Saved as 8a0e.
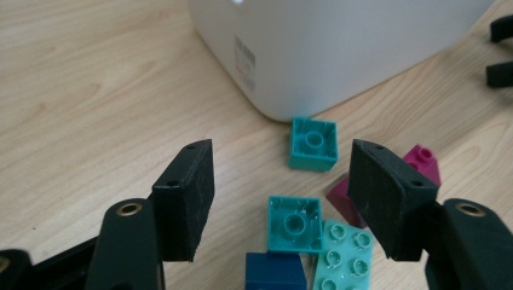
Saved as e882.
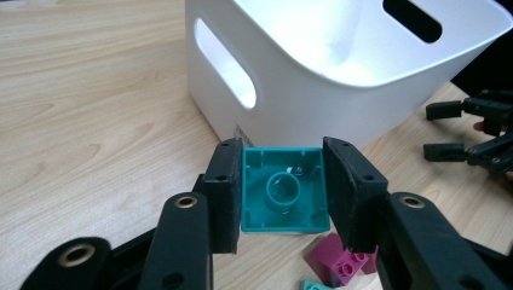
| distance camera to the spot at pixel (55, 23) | 305 millimeters |
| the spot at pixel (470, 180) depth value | 321 millimeters |
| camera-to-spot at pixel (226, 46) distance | 170 millimeters |
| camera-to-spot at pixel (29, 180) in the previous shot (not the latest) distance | 177 millimeters |
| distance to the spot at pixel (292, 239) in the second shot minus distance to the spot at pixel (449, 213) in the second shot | -57 millimeters |
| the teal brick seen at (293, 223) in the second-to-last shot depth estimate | 158 millimeters |
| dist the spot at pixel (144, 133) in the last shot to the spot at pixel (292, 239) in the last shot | 170 millimeters |
